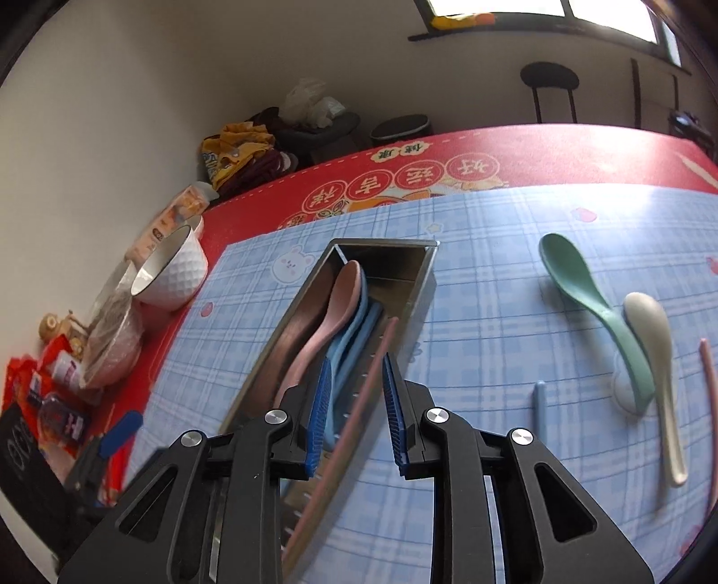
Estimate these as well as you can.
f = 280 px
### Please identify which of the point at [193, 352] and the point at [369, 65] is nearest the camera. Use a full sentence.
Out of the point at [193, 352] and the point at [369, 65], closest to the camera is the point at [193, 352].

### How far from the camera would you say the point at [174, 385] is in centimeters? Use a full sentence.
The scene depth at the point at [174, 385] is 26.8 cm.

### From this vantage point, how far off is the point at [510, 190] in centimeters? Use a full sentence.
Looking through the camera, the point at [510, 190] is about 25.0 cm away.

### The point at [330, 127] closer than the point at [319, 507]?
nope

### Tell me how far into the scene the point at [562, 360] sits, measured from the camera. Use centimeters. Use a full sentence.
The depth of the point at [562, 360] is 13.7 cm.

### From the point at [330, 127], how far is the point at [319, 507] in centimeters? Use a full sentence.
Between the point at [330, 127] and the point at [319, 507], the distance is 101.4 cm.

